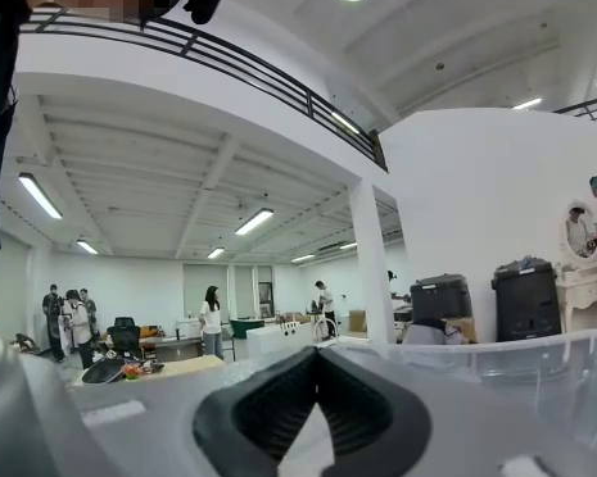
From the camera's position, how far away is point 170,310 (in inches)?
188.71

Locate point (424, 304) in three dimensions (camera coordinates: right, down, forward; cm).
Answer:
(124.6, 64.8, 162.2)

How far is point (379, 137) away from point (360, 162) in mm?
1391

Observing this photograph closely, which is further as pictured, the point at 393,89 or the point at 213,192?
the point at 393,89

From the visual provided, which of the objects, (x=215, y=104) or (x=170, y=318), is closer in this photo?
(x=215, y=104)

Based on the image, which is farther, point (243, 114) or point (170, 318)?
point (170, 318)

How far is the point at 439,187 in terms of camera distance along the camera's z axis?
2250 millimetres

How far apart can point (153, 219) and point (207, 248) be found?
202.3 cm

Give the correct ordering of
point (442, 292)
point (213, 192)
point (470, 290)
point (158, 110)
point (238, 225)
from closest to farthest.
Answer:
point (158, 110)
point (442, 292)
point (470, 290)
point (213, 192)
point (238, 225)

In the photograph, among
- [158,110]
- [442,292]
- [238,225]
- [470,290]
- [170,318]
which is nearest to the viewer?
[158,110]

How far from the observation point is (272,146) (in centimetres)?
170.0

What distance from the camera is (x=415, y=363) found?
342mm

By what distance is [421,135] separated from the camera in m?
2.524

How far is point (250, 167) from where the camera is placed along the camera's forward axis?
229.0 centimetres

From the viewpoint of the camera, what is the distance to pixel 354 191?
2.298m

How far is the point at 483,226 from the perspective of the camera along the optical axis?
176.1 centimetres

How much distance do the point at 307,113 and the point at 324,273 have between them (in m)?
4.772

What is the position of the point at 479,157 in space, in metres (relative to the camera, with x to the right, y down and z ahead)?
(2.336, -1.135, 1.843)

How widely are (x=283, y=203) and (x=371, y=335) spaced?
2427 mm

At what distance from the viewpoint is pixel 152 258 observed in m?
4.907

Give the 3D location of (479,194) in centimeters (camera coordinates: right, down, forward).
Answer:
(224.9, -60.8, 183.1)

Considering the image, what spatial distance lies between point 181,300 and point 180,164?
4503 millimetres

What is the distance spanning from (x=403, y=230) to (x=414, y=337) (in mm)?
1858
